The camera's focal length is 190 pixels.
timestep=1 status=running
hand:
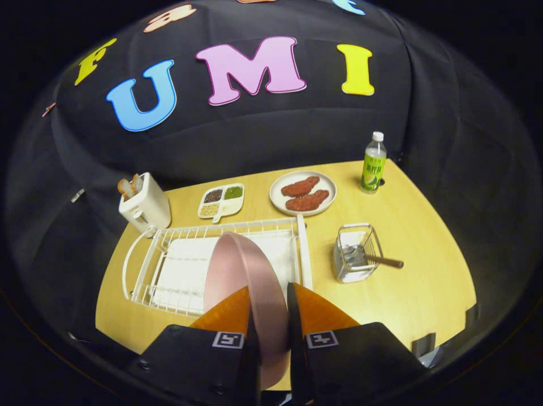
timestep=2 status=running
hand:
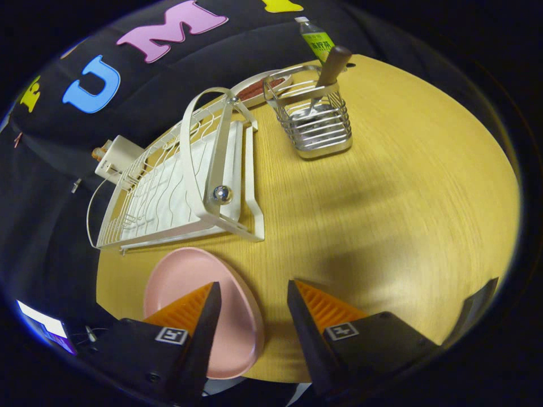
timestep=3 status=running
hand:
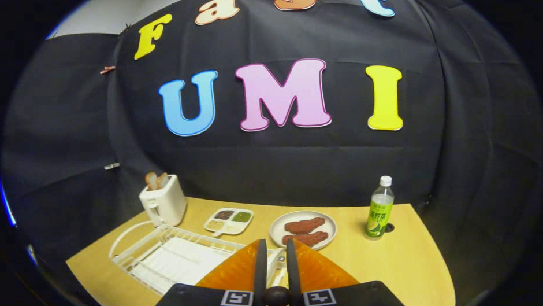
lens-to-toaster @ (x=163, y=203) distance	543 millimetres.
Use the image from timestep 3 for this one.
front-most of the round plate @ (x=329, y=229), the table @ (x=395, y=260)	The table.
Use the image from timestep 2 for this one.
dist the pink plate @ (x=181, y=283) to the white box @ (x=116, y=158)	496 millimetres.
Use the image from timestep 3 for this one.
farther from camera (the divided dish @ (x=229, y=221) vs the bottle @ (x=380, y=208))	The divided dish.
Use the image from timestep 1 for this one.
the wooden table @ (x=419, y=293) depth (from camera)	245 millimetres.
